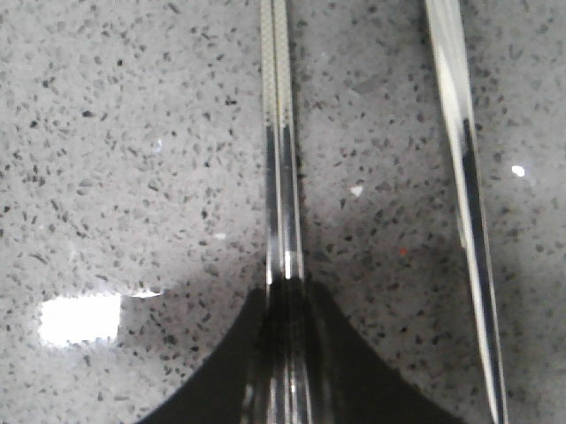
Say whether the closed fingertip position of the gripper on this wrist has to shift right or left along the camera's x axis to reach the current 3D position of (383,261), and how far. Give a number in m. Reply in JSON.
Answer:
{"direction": "right", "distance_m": 0.027}

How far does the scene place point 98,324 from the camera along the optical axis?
0.417ft

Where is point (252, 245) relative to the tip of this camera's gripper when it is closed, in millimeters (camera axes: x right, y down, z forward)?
(-11, -19, 9)

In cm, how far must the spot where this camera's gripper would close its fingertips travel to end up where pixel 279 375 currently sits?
1.6

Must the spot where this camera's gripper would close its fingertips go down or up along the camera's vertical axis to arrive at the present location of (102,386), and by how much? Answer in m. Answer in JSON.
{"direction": "down", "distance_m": 0.022}

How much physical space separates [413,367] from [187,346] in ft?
0.215

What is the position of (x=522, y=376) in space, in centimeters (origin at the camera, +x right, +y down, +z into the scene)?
(6.9, 5.0, 12.6)

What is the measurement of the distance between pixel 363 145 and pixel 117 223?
74 millimetres

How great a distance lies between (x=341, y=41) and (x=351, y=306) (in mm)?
76

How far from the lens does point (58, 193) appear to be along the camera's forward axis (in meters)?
0.126

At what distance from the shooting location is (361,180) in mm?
125

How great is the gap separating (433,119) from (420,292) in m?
0.049

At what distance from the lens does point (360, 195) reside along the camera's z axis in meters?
0.125

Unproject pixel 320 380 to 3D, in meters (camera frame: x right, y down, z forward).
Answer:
(0.007, 0.029, 0.072)

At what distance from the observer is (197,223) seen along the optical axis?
0.412ft

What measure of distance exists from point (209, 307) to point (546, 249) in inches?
3.85

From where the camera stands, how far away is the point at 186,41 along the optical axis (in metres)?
0.124

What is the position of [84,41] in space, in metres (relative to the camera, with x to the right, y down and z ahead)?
(-0.055, -0.045, 0.124)

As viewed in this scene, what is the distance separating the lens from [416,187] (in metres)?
0.124

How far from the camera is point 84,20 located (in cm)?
12.4

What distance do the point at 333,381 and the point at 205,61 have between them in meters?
0.091

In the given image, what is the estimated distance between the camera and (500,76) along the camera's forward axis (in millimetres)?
123
